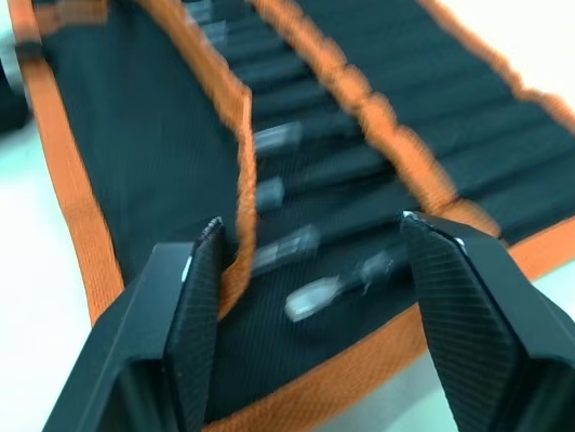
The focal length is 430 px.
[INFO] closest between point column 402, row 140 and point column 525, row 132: Point column 402, row 140
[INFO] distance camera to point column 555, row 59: 16.5 centimeters
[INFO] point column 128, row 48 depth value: 13.9 centimeters
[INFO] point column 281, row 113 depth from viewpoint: 12.3 centimeters
